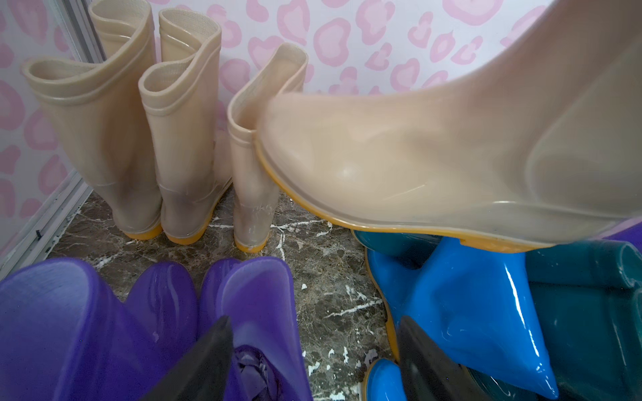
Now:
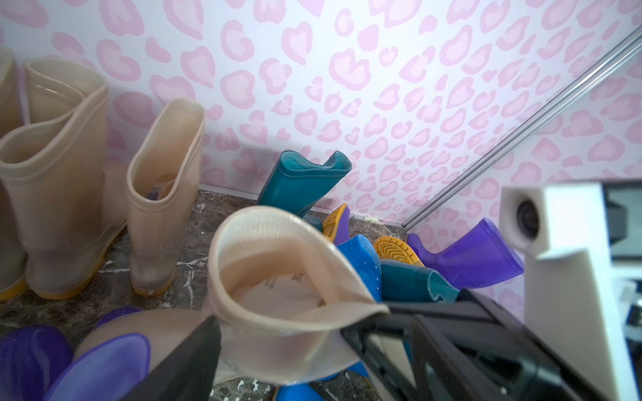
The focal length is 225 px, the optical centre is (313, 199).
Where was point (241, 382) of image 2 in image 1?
[331, 351]
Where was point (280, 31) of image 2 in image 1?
out of view
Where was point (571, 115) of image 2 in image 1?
out of view
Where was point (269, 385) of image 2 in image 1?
[359, 361]
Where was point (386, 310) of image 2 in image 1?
moved
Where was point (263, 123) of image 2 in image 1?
[354, 82]
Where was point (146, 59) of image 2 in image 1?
[247, 20]
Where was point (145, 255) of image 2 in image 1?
[250, 207]
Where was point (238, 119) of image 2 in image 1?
[329, 79]
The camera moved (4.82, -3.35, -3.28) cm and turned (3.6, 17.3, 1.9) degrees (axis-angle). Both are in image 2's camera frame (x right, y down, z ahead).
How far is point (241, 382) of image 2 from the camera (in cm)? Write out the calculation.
Match in image 1: (331, 351)
Lens distortion: small, but non-square pixels can throw off triangulation
Estimated depth: about 36.4 cm
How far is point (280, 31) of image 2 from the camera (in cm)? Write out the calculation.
Match in image 1: out of view, so can't triangulate
Estimated depth: about 39.2 cm
